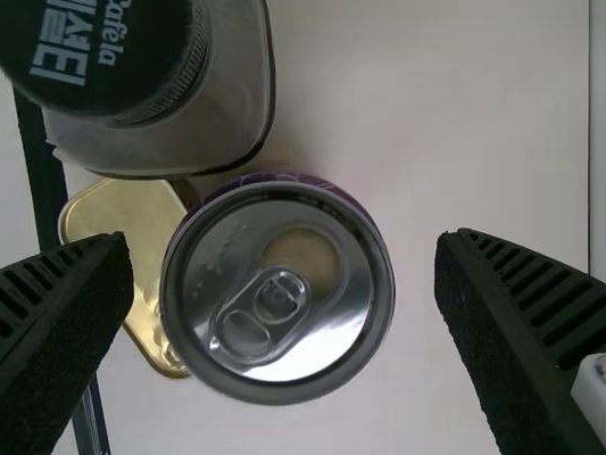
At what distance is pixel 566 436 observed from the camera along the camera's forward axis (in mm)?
57

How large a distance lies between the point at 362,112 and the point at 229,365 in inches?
6.94

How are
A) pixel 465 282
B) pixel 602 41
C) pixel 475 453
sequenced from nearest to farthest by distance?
pixel 465 282 → pixel 602 41 → pixel 475 453

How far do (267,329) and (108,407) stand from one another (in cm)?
20.9

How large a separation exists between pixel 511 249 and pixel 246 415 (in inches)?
8.68

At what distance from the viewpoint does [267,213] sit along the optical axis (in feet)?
0.337

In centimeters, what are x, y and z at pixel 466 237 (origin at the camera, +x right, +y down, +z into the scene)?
(3.9, 0.2, 10.7)

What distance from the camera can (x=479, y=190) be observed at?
0.258 m

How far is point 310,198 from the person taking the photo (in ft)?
0.340

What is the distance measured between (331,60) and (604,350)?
207 millimetres

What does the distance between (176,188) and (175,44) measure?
4.93 inches

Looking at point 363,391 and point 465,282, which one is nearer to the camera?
point 465,282

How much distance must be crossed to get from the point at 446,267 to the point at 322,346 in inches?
1.40

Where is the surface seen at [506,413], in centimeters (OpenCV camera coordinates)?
(3.5, 3.2, 7.5)

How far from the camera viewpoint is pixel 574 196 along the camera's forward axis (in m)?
0.262

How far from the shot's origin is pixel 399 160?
253 mm

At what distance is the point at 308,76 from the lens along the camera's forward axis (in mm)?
242

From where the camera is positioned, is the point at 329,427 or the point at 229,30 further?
the point at 329,427

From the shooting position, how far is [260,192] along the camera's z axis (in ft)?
0.338

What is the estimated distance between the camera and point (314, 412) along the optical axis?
10.81 inches

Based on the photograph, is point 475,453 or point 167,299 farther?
point 475,453

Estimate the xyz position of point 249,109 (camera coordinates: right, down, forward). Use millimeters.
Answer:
(-15, -33, 123)

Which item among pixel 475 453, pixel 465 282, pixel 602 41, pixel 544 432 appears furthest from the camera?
pixel 475 453
